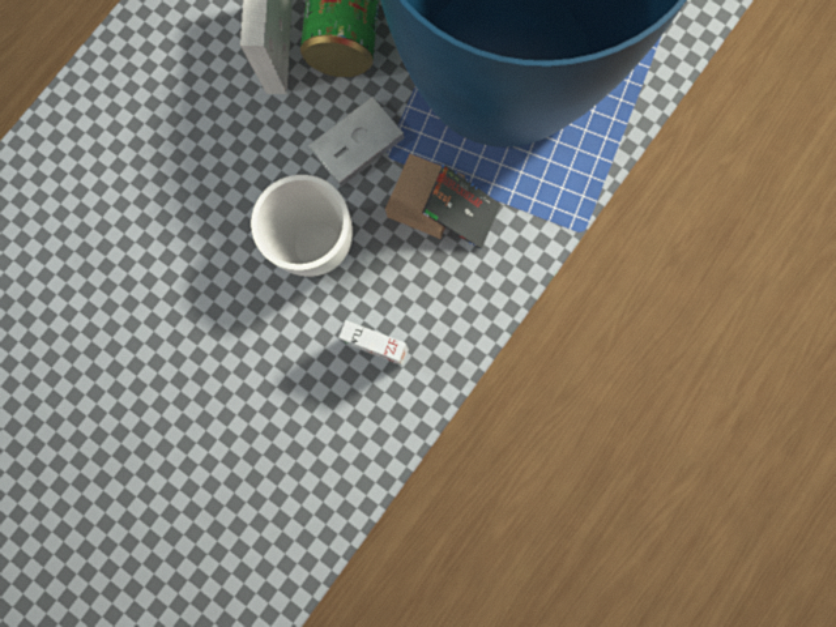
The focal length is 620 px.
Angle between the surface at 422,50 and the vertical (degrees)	3
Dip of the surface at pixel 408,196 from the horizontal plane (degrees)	0
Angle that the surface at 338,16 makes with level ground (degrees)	8
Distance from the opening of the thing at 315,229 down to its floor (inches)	3
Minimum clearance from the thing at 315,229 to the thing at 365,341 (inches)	2
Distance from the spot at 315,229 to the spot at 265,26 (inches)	8
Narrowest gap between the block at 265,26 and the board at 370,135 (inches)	3
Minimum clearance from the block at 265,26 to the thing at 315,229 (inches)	5
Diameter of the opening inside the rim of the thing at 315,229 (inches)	3
